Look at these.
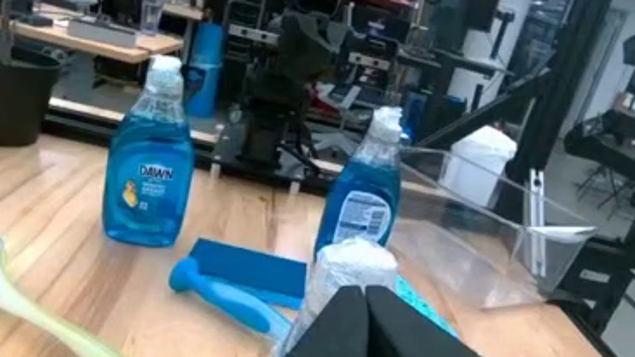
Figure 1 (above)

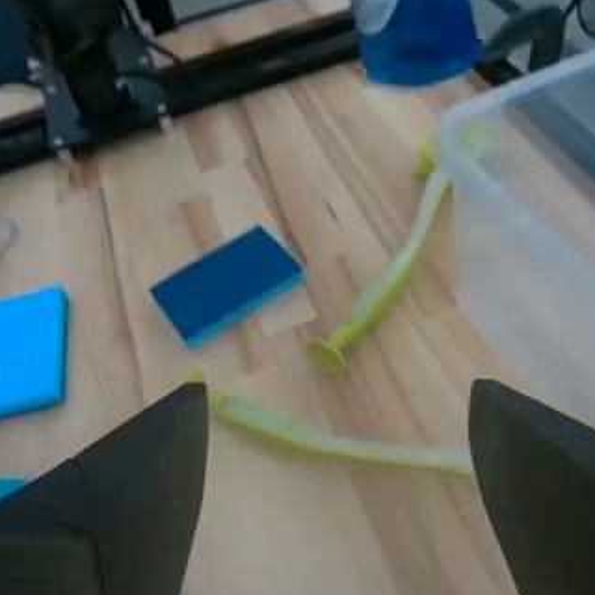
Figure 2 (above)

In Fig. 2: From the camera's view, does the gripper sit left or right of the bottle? left
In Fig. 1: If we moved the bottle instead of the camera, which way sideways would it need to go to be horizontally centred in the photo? right
